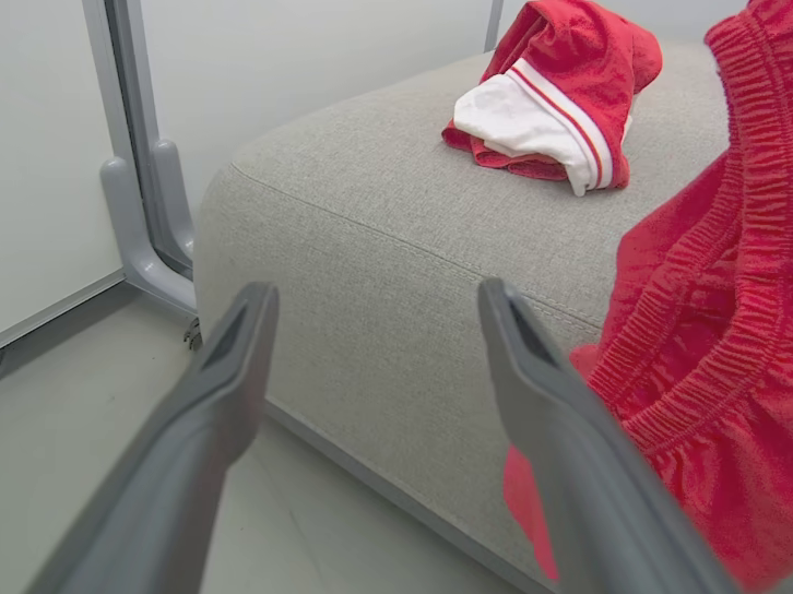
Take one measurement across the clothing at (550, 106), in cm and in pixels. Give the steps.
True size ≈ 14.4 cm
Endpoints: (529, 176), (584, 0)
Size in pixels = √((584 − 529)² + (176 − 0)²) = 184 px
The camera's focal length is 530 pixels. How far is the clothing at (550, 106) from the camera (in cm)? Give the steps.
Distance from the camera = focal length × true size ÷ size in pixels = 530 × 14.4 ÷ 184 = 41.5 cm
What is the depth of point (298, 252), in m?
0.43
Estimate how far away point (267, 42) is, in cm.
83.4
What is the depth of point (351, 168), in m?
0.45
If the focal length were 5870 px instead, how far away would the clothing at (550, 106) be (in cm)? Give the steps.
Distance from the camera = focal length × true size ÷ size in pixels = 5870 × 14.4 ÷ 184 = 459.4 cm
